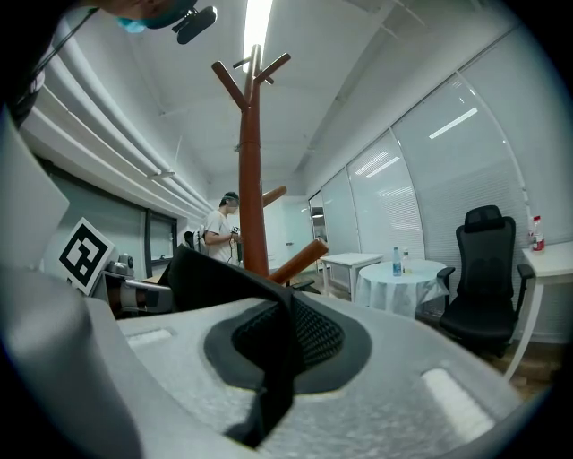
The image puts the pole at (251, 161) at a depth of 0.18 meters.
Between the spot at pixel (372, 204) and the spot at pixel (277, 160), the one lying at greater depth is the spot at pixel (277, 160).
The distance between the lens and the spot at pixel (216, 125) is 2.09 meters.
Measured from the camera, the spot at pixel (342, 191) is 2.63 meters away.
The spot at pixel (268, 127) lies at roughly 2.48 meters from the camera.
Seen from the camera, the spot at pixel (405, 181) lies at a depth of 1.32 meters.
